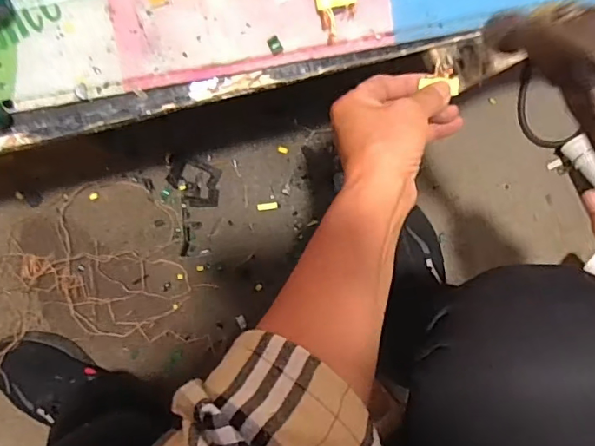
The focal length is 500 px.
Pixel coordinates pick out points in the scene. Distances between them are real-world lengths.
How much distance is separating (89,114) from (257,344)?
215mm

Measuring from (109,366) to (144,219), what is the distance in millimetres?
205

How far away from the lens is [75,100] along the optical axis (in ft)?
1.147

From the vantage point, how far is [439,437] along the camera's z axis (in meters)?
0.333

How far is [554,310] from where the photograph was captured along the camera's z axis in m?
0.285

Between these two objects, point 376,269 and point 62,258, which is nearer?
point 376,269

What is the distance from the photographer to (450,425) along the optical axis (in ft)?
1.076

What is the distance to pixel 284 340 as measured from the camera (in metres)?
0.285

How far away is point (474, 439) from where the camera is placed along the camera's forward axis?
1.059 ft

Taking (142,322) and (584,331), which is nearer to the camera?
(584,331)

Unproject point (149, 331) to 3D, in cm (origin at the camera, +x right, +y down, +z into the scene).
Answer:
(-20.1, 14.6, 65.5)

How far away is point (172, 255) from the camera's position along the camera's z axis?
2.148ft

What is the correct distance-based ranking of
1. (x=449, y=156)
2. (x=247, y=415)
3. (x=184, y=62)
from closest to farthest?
(x=247, y=415)
(x=184, y=62)
(x=449, y=156)

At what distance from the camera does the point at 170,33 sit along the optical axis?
0.350 metres

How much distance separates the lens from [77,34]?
13.49 inches

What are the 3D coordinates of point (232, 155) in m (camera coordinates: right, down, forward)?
(-0.090, -0.091, 0.657)

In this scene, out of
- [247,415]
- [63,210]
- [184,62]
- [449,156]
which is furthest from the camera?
[449,156]

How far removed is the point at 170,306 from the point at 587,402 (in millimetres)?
494

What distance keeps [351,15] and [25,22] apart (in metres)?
0.239

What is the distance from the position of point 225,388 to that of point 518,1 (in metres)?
0.343

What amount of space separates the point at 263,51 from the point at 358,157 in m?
0.109

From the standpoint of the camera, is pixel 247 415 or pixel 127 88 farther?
pixel 127 88

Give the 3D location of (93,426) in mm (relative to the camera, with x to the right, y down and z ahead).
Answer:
(-154, 152, 362)
